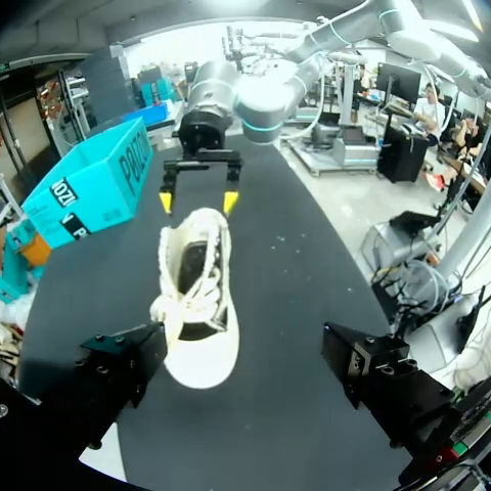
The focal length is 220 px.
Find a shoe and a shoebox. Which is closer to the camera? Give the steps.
Shoe: at (194, 309), depth ≈ 21.0 cm
Shoebox: at (90, 193), depth ≈ 35.7 cm
Comparison: 21.0 < 35.7
Closer to the camera: shoe
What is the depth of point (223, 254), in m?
0.256
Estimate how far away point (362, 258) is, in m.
1.067
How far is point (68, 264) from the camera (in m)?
0.371
